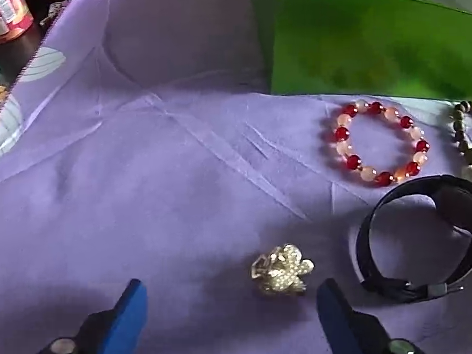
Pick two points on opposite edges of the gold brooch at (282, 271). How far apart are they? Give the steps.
Physical size: about 2.2 cm
Edge pixels: (265, 254), (303, 292)
Apparent size = sqrt((303 - 265)^2 + (292 - 254)^2) = 54 px
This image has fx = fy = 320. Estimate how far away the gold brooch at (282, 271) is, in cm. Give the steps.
Distance from the camera = focal length * physical size / apparent size = 320 * 2.2 / 54 = 13.0 cm
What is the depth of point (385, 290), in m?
0.118
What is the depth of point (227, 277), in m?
0.136
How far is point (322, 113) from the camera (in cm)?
17.7
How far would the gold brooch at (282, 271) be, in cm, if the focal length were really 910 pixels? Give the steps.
Distance from the camera = focal length * physical size / apparent size = 910 * 2.2 / 54 = 37.1 cm
